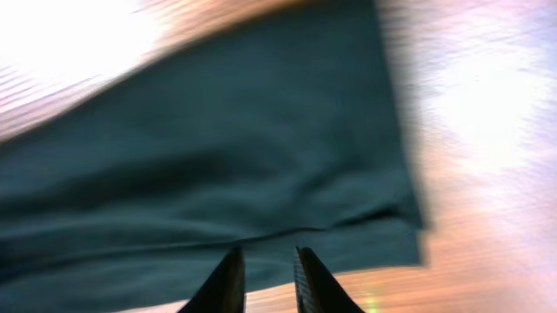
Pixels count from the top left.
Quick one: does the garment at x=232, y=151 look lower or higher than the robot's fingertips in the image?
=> higher
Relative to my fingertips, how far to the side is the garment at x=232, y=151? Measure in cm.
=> 2.2 cm to the left
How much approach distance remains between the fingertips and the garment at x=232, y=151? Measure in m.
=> approx. 0.061 m
